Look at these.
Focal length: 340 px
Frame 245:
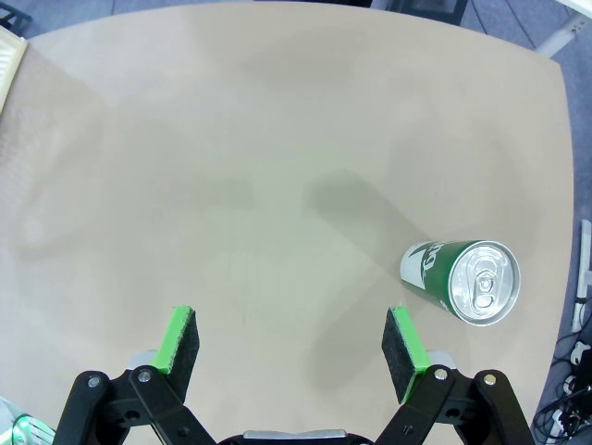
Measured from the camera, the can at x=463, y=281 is 178 mm away.
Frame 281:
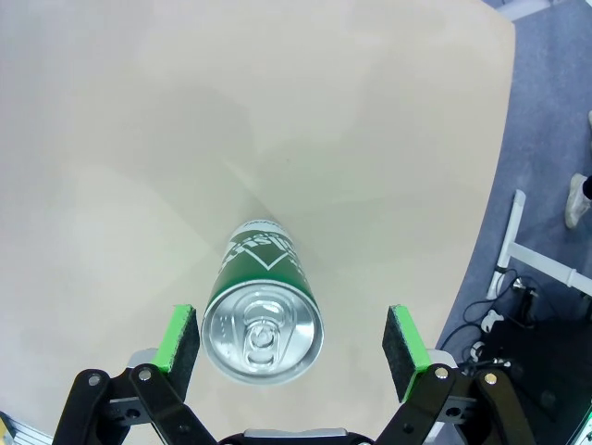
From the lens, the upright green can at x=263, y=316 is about 132 mm away.
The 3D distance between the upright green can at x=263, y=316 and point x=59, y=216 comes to 223 mm.
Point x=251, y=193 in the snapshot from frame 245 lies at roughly 325 mm from the camera.
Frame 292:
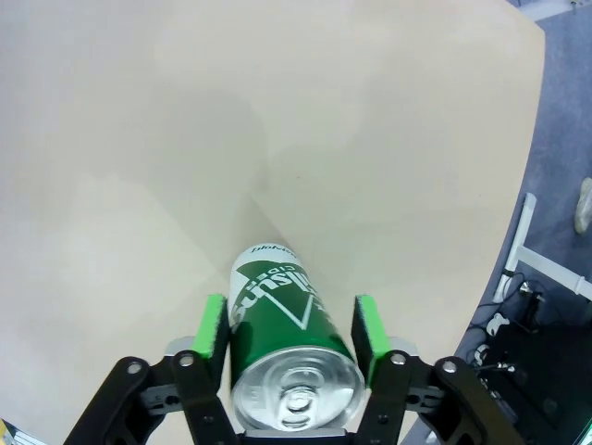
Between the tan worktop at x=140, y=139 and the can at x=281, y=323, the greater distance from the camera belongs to the tan worktop.
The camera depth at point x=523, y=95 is 230 mm.
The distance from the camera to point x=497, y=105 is 231 mm.
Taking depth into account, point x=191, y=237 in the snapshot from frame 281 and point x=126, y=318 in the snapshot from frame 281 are 98 mm apart.
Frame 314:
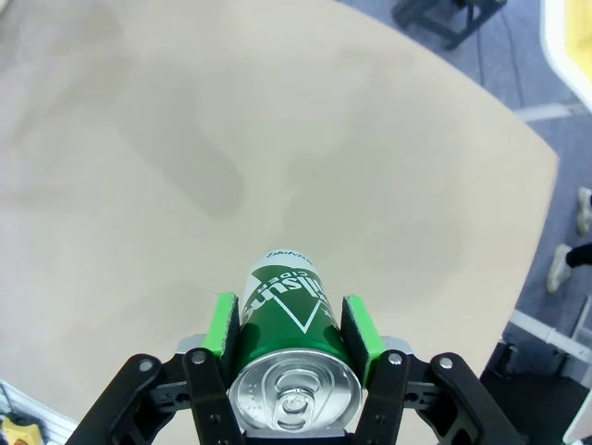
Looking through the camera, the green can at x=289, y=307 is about 130 mm away.
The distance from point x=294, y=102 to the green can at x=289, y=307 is 249 mm.
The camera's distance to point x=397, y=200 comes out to 354 mm.
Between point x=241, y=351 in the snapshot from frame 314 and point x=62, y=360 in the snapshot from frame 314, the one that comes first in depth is point x=241, y=351 in the snapshot from frame 314.
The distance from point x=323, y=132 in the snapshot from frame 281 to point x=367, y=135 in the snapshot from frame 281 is 36 mm.
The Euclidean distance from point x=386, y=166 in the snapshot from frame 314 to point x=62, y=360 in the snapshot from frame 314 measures 439 mm.
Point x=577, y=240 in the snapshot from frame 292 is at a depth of 1273 mm.
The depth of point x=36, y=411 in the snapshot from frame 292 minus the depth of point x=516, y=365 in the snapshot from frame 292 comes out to -823 mm.
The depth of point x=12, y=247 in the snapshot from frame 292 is 217 mm.
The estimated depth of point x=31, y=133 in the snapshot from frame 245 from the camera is 352 mm.
